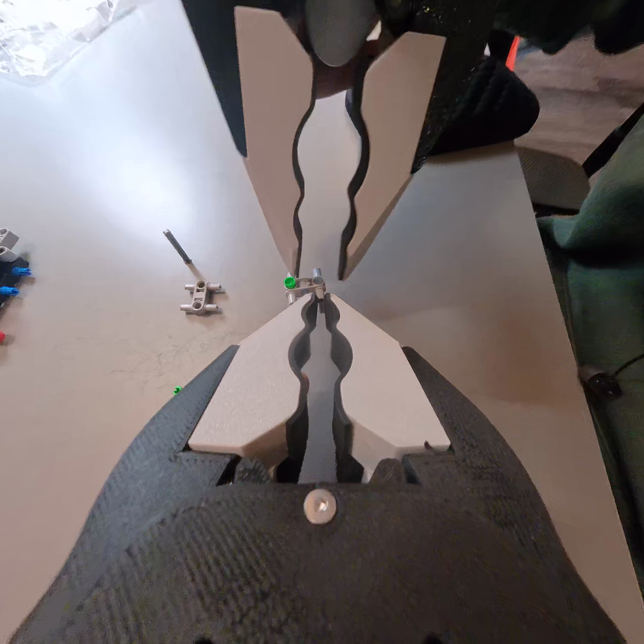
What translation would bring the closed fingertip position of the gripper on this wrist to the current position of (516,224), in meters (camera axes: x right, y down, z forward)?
(0.163, -0.067, 0.073)

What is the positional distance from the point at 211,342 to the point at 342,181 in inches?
7.00

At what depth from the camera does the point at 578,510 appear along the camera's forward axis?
5.73 inches

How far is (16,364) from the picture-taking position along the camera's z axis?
169mm

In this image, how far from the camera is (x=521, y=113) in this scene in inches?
10.11

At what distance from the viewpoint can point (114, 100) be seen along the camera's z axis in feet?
0.910

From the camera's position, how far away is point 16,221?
0.700ft

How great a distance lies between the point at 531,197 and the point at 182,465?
1.411 feet

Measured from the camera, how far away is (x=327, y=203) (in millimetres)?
230

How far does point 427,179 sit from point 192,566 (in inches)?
11.26

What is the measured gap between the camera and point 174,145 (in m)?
0.253

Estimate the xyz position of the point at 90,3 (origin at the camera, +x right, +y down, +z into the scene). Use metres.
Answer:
(-0.273, -0.375, 0.319)

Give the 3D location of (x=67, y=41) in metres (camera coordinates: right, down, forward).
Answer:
(-0.286, -0.316, 0.304)

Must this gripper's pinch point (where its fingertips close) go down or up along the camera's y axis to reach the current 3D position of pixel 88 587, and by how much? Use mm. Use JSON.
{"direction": "down", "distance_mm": 57}

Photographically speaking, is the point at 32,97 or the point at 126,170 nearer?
the point at 126,170

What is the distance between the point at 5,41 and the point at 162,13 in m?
0.177

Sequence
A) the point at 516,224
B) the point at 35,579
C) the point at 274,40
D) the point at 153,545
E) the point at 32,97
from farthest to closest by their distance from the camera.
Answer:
the point at 32,97, the point at 516,224, the point at 35,579, the point at 274,40, the point at 153,545

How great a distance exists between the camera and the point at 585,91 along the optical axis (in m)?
1.571

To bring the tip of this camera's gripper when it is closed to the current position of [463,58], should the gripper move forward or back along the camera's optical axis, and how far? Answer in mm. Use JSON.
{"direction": "back", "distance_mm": 61}

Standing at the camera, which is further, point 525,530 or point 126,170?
point 126,170

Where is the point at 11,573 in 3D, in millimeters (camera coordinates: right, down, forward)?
(-149, 120, 129)

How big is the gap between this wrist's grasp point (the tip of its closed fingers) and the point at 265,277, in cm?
6.6

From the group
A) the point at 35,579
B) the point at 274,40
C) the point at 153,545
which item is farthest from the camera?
the point at 35,579

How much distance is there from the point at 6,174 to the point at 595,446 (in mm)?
483

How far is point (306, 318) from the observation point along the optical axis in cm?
11.6

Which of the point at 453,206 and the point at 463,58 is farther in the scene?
the point at 453,206

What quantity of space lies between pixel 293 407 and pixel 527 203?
0.276m
